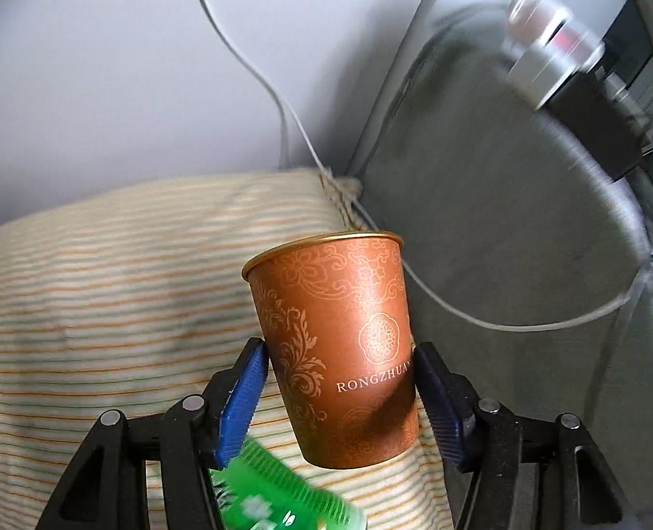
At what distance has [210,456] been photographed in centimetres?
5.9

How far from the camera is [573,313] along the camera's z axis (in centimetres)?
11.6

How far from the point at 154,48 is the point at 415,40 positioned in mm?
230

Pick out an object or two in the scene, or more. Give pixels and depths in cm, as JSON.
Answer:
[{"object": "copper-orange paper cup", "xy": [341, 342], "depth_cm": 8.7}]

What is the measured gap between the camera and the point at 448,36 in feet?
0.543

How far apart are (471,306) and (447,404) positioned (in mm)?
132

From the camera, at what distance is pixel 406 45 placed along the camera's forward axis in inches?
8.69

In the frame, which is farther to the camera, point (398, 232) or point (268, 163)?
point (268, 163)

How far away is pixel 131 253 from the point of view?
20.3 cm

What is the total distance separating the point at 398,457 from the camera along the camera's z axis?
0.184 m

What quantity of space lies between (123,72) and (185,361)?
244 millimetres

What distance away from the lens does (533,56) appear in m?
0.108

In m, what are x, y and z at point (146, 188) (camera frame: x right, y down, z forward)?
(-0.168, -0.071, 0.235)

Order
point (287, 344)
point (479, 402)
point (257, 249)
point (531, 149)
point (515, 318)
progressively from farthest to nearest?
point (257, 249) > point (515, 318) > point (531, 149) > point (287, 344) > point (479, 402)

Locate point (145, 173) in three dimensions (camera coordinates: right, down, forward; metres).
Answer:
(-0.202, -0.102, 0.276)

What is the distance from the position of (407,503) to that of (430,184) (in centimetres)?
25.0

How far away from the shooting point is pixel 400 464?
7.14 inches

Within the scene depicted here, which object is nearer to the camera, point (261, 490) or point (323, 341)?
point (323, 341)
